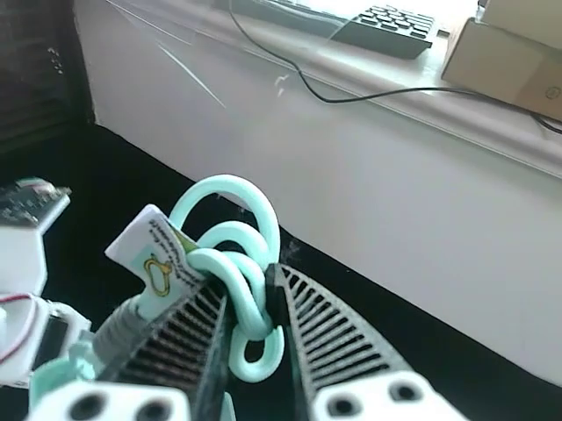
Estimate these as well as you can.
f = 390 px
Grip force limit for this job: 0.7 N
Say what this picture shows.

A gripper with black ribbed fingers is holding a looped pale mint-green cord with a small printed tag, above a dark surface.

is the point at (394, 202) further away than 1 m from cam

No.

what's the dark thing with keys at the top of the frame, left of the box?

It looks like a black keyboard.

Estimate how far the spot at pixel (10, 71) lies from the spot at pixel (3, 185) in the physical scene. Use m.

0.167

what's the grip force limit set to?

It's set to 0.7 N.

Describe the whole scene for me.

Two black ribbed gripper fingers pinch a looped, pale mint-green cord that has a white tag on it. Behind it is a dark area next to a plain pale panel, with a ledge above carrying a dark keyboard, a cardboard-coloured box and a black cable. Some white parts, partly out of frame, sit at the left edge.

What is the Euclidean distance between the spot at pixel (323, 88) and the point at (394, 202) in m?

0.144

